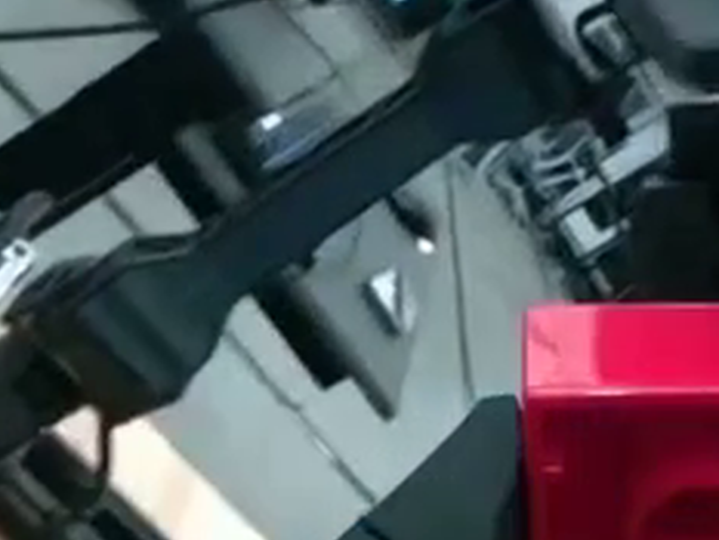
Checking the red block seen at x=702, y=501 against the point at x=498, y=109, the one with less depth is the red block seen at x=702, y=501.
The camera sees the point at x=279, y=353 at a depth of 120 inches.
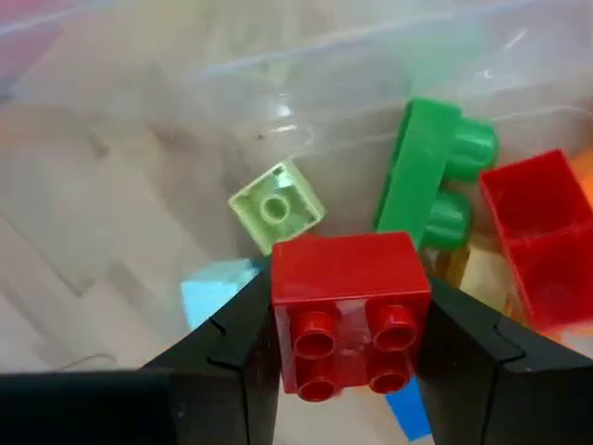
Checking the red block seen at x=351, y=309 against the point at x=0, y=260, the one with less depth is the red block seen at x=351, y=309.
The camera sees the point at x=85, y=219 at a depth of 9 inches.
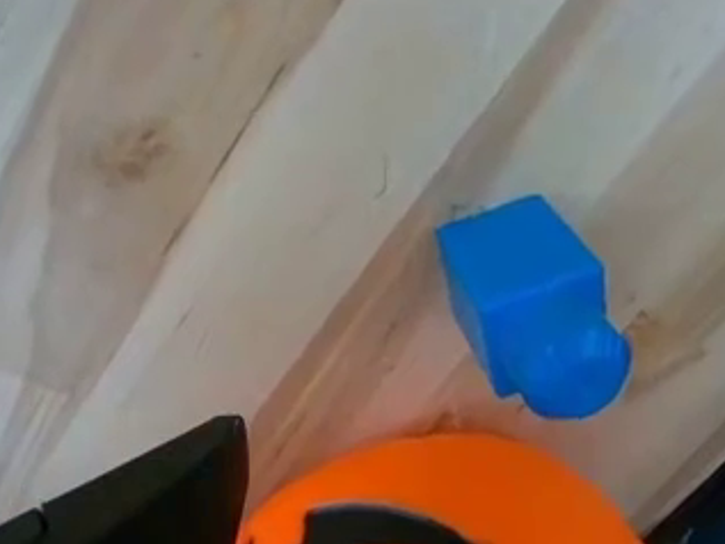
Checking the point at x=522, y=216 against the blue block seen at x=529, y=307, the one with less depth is the blue block seen at x=529, y=307.
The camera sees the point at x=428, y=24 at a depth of 7 inches.
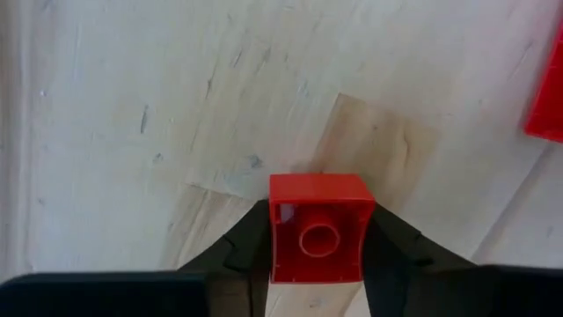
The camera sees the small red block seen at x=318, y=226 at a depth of 3 inches.
